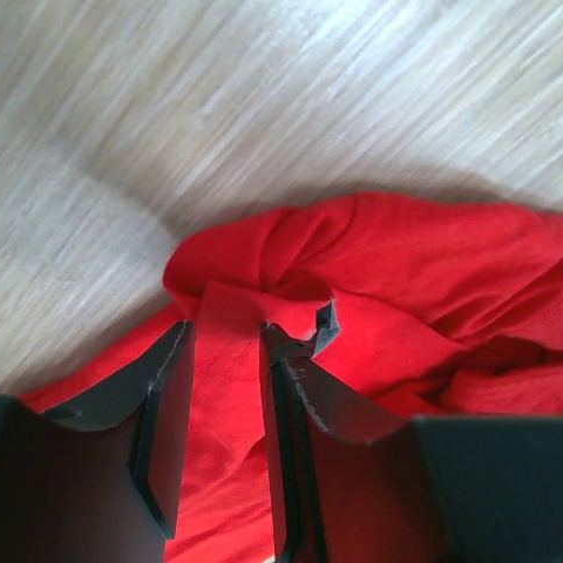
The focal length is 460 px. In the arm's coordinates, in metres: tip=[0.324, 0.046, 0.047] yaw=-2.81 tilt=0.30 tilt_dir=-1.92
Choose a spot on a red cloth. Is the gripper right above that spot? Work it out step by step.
Red cloth: pixel (229, 353)
Where the gripper would land: (216, 301)
Gap right in the image ≈ 0.003 m
Gap up in the image ≈ -0.021 m
Image right, in the arm's axes = (cos(yaw), sin(yaw)) = (cos(-2.81), sin(-2.81)) = (-0.946, -0.326)
Image up, in the arm's axes = (-sin(yaw), cos(yaw)) = (0.326, -0.946)
Move = gap right × image right + gap up × image up = 0.003 × (-0.946, -0.326) + (-0.021) × (0.326, -0.946) = (-0.010, 0.019) m
Goal = tip + move = (0.324, 0.046) + (-0.010, 0.019) = (0.314, 0.065) m
Length of the move = √((-0.010)² + 0.019²) = 0.021 m
Lined up (within 0.02 m)? 0.021 ≥ 0.02, so no
